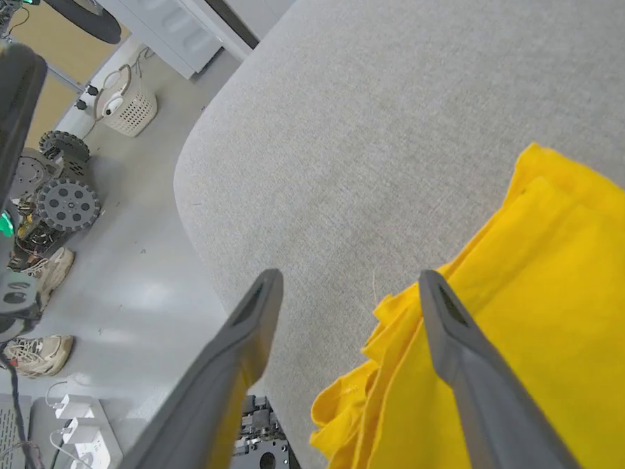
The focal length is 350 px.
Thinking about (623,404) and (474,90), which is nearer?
(623,404)

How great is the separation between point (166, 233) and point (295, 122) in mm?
1037

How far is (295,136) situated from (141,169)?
4.853ft

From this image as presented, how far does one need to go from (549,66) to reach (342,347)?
0.636 ft

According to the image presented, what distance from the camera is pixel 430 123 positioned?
204 millimetres

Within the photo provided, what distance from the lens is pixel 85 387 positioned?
3.618 ft

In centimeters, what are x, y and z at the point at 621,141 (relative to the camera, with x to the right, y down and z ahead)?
(13.8, -4.2, 13.7)

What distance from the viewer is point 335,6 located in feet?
1.15

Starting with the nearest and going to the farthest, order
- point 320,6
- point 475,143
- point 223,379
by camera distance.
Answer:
point 223,379
point 475,143
point 320,6

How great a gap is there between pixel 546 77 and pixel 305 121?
17.8cm

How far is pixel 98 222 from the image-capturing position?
159.6 centimetres

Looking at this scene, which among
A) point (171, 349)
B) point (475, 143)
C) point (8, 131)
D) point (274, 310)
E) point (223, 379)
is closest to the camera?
point (223, 379)

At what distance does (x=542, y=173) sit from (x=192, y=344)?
0.92m

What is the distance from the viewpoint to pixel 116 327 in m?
1.15

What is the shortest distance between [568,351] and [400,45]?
9.24 inches

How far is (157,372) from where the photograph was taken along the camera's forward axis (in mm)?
941

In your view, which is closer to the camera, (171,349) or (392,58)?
(392,58)

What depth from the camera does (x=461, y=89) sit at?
0.20 m

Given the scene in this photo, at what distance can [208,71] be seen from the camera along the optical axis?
5.274 ft

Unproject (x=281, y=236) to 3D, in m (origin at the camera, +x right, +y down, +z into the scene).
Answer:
(-0.023, 0.001, 0.264)

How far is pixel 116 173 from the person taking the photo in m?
1.73

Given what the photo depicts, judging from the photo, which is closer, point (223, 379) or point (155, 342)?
point (223, 379)

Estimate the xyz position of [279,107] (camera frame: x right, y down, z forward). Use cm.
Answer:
(-3.1, -11.9, 32.9)
